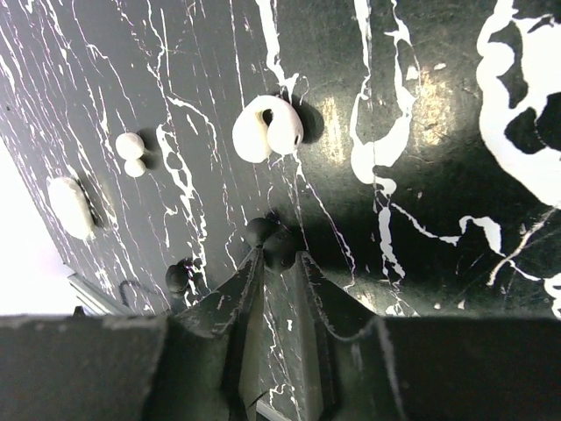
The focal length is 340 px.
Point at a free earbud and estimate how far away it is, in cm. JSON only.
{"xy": [256, 139], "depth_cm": 12.7}
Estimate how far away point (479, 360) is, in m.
0.031
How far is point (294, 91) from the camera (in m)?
0.119
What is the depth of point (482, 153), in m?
0.086
